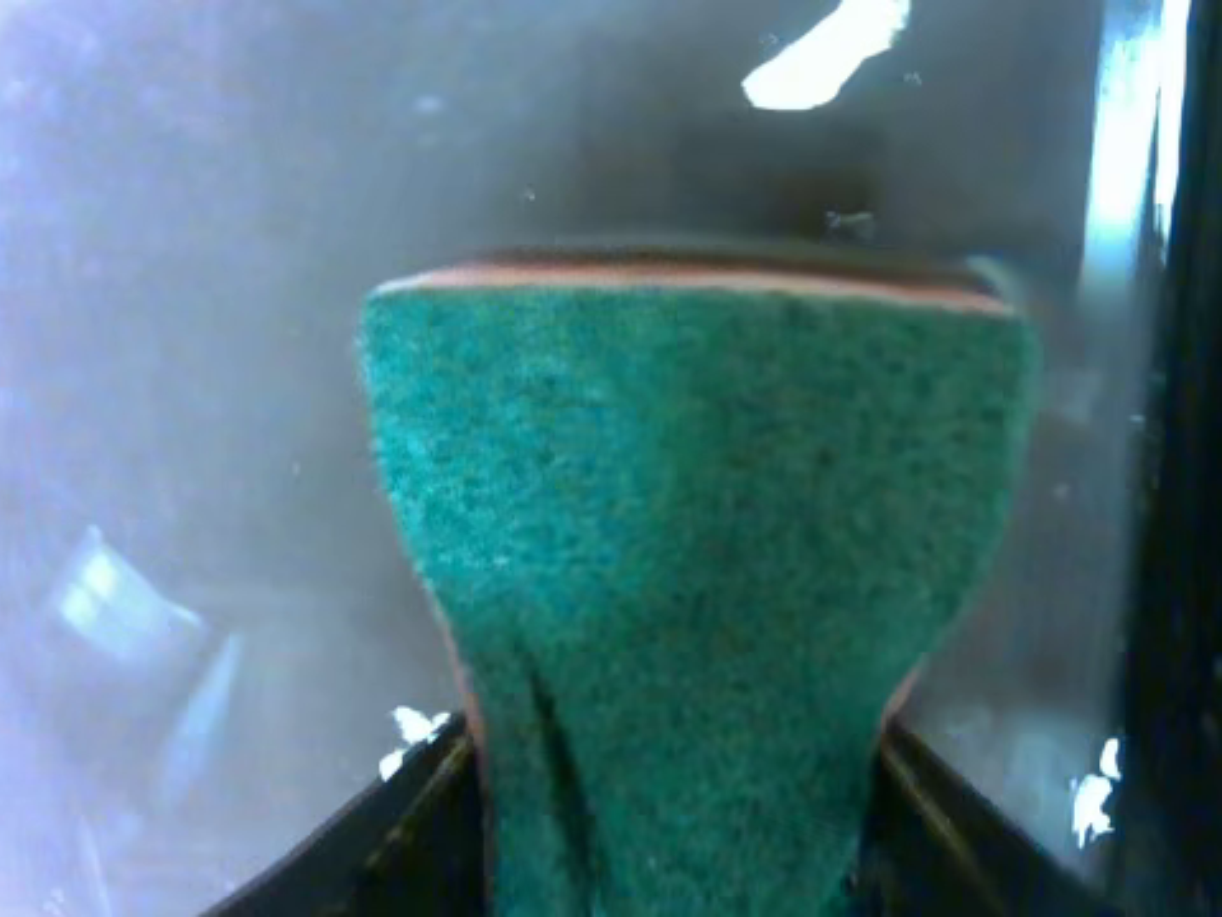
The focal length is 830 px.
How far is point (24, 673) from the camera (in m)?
0.11
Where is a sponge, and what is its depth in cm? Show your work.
Location: (696, 444)
Edge pixels: (428, 588), (971, 588)
Size in pixels = 971 - 428 = 543 px
Real size ~ 4.6 cm
Depth = focal length * real size / size in pixels = 830 * 4.6 / 543 = 7.0 cm
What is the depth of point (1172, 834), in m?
0.09
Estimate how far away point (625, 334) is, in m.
0.07
